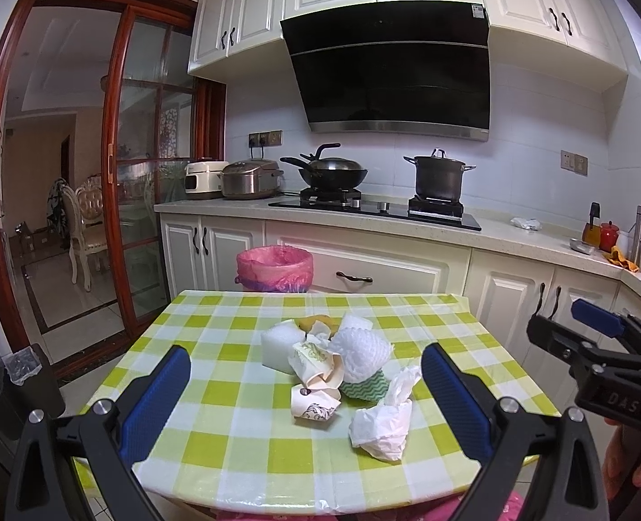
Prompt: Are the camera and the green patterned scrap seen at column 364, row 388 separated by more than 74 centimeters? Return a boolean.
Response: False

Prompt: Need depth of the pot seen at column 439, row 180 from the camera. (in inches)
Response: It's 36.5 inches away.

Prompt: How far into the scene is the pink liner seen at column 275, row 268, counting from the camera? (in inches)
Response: Looks like 30.7 inches.

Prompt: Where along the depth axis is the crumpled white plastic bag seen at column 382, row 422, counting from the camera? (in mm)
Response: I'd estimate 288 millimeters.

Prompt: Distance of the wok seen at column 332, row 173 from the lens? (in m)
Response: 1.073 meters or so.

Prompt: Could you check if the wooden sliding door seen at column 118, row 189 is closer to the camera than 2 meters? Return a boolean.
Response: True

